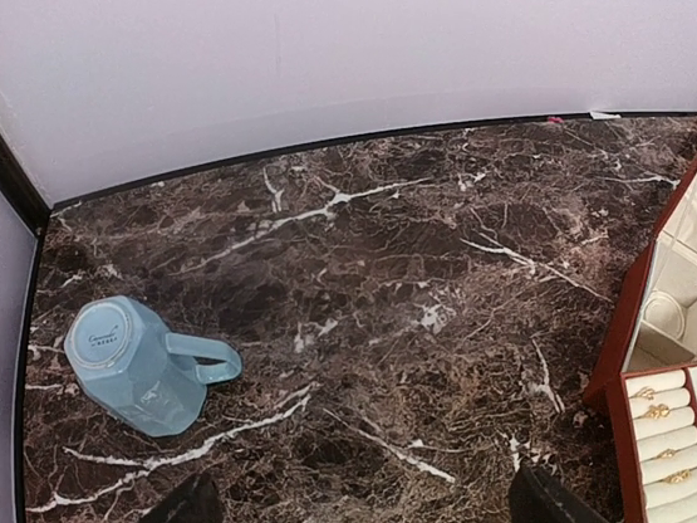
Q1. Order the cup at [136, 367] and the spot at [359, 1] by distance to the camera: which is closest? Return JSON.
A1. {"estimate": "cup at [136, 367]"}

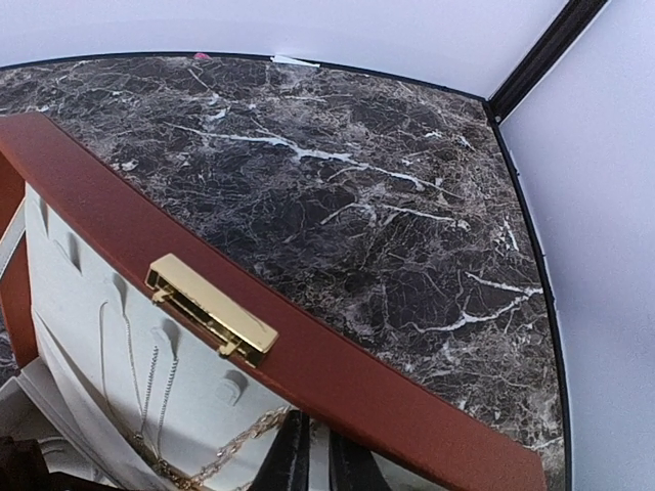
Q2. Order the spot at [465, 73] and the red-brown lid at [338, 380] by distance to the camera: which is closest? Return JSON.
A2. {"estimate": "red-brown lid at [338, 380]"}

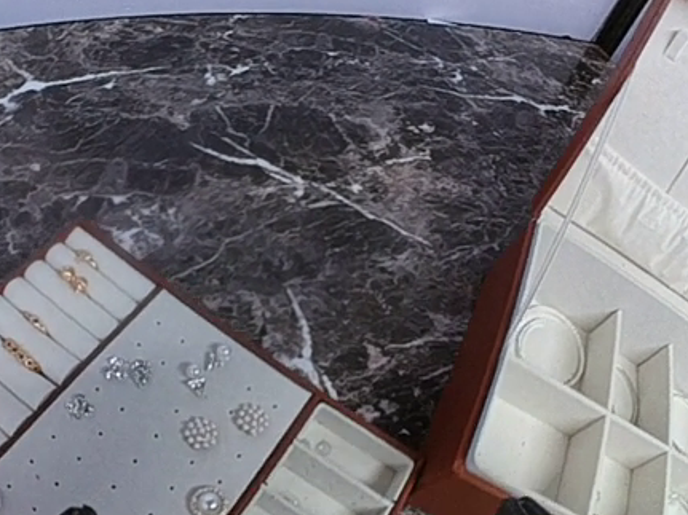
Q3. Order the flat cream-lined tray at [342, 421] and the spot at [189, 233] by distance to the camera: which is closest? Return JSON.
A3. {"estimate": "flat cream-lined tray at [342, 421]"}

